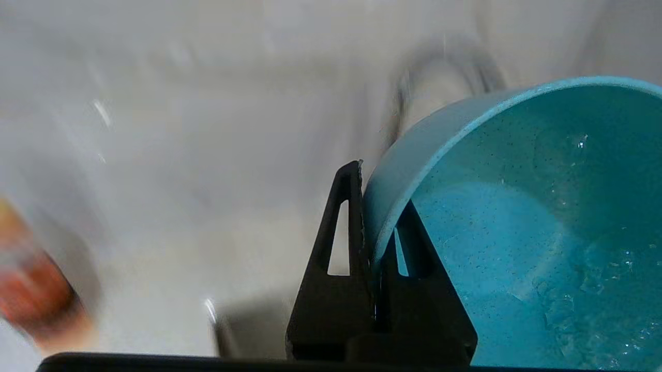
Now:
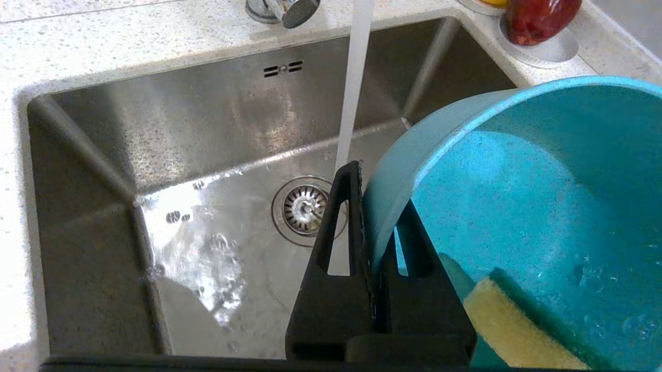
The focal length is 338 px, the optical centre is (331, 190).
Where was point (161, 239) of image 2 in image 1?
out of view
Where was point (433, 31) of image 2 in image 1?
hidden
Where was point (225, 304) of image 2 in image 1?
out of view
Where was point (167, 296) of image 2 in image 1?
out of view
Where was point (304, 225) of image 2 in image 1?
out of view
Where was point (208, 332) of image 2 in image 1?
out of view
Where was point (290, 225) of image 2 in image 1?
out of view
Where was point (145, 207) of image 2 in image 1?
out of view
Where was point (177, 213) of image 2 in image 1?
out of view
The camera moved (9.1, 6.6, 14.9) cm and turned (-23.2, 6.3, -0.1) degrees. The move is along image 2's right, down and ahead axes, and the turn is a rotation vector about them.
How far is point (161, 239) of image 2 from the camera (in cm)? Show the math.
Match in image 1: out of view, so can't triangulate
Depth ≈ 44.5 cm
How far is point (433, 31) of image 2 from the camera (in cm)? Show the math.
Match in image 1: hidden, so can't triangulate
Depth ≈ 45.7 cm
